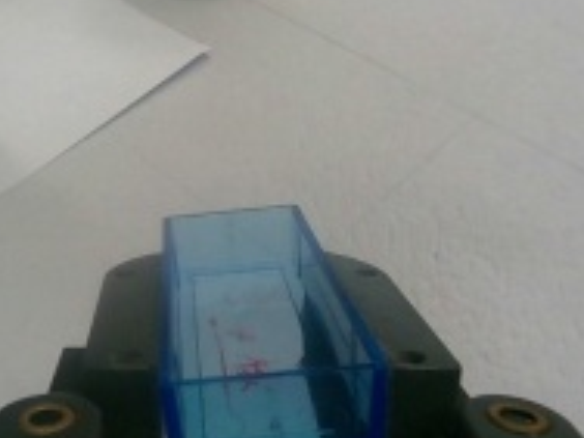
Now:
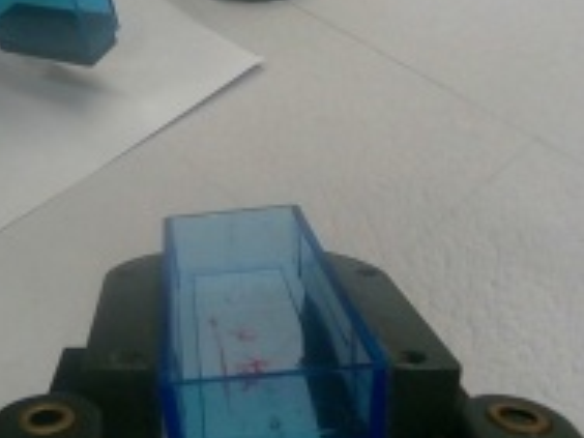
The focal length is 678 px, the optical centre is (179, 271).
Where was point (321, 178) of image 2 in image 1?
[268, 161]
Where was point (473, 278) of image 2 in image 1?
[416, 251]
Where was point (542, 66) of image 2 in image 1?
[479, 44]
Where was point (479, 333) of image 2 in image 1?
[423, 305]
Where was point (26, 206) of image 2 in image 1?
out of view
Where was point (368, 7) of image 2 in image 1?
out of view
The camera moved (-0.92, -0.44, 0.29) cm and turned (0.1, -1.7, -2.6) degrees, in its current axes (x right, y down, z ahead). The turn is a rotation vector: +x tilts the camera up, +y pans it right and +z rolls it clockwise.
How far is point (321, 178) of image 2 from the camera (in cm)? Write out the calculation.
Match in image 1: (268, 161)
Lens distortion: small
With the camera's turn undone = (268, 161) rotated by (-0.1, 1.7, 2.6) degrees = (293, 166)
Disparity in x = 293 - 321 = -28 px
Pixels from centre = 293 - 179 = 114 px
Depth = (focal length * move right - pixels from centre * move ahead) / disparity = (678 * (-0.92) - 114 * 0.29) / (-28) = (-623.76 - 33.06) / (-28) = -656.82 / (-28) = 23.5 cm
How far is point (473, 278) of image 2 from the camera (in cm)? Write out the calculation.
Match in image 1: (416, 251)
Lens distortion: small
With the camera's turn undone = (416, 251) rotated by (-0.1, 1.7, 2.6) degrees = (439, 263)
Disparity in x = 439 - 473 = -34 px
Pixels from centre = 439 - 179 = 260 px
Depth = (focal length * move right - pixels from centre * move ahead) / disparity = (678 * (-0.92) - 260 * 0.29) / (-34) = (-623.76 - 75.4) / (-34) = -699.16 / (-34) = 20.6 cm
